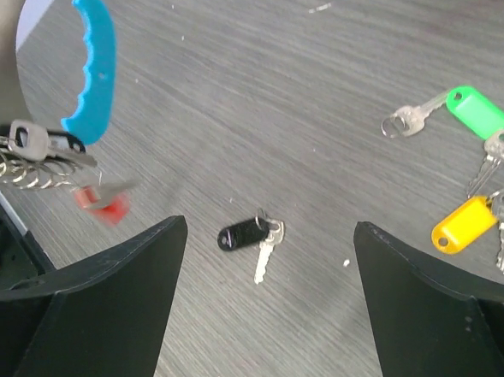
Operator: If motion from the curved blue tag at pixel (87, 124)'s position to the green tag at pixel (467, 103)'s position continued one more equal step, would it end up to the right or left of the green tag at pixel (467, 103)?
Robot: right
Operator: If the green tag at pixel (467, 103) were knocked directly away from the curved blue tag at pixel (87, 124), would it slide toward the left or right edge of the picture?
Robot: right
